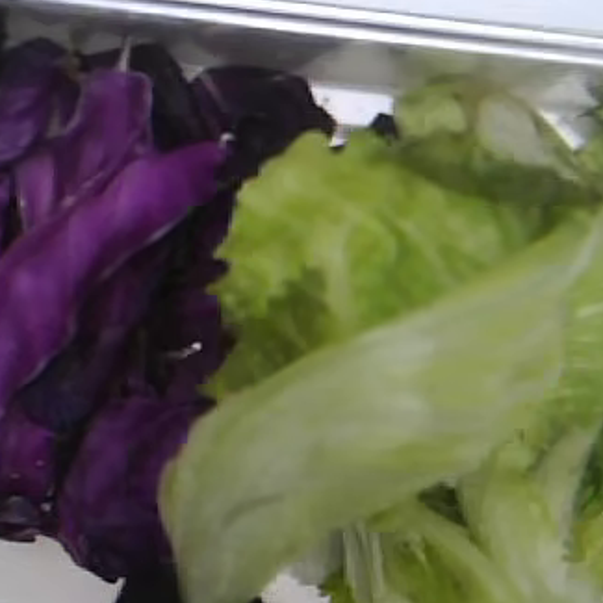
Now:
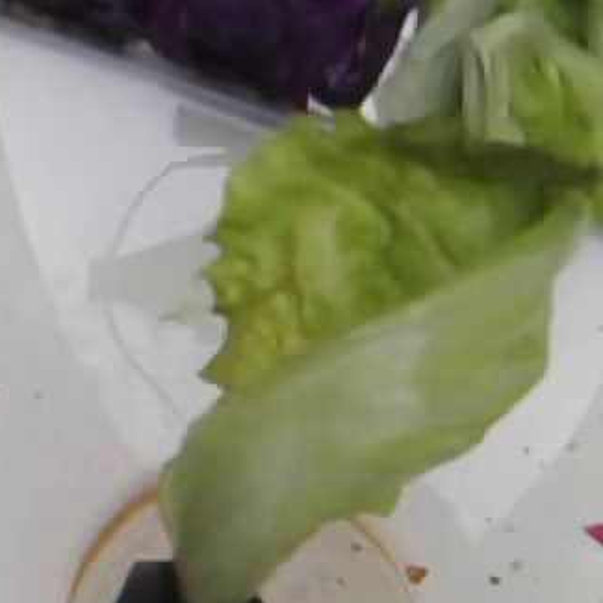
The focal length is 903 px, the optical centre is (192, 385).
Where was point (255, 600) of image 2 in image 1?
on the gripper
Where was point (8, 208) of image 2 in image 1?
out of view
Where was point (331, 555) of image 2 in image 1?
out of view
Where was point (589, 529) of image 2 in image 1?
out of view
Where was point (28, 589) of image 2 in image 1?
out of view
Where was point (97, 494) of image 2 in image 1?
out of view
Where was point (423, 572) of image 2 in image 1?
out of view
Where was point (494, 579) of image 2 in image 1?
out of view
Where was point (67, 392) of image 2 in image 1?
out of view
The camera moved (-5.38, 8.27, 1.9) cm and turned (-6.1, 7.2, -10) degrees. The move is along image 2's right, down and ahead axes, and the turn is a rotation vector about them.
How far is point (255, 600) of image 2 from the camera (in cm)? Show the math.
Match in image 1: it moves with the camera, so can't triangulate
Depth by eye: about 10.6 cm
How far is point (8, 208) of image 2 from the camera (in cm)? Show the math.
Match in image 1: out of view, so can't triangulate
Depth by eye: about 23.2 cm
